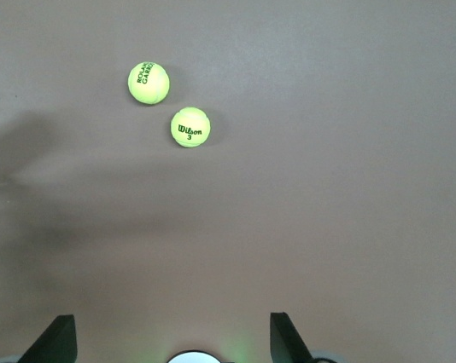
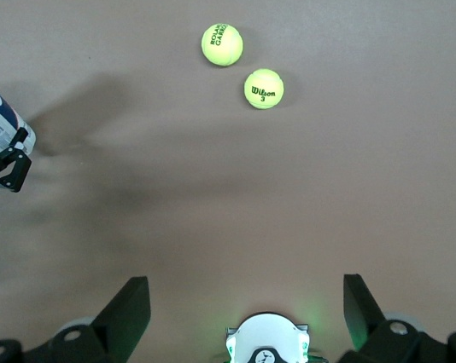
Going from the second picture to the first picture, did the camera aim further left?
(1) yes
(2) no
2
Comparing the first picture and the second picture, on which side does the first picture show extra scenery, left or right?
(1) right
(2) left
1
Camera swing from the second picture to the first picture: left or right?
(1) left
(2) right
2
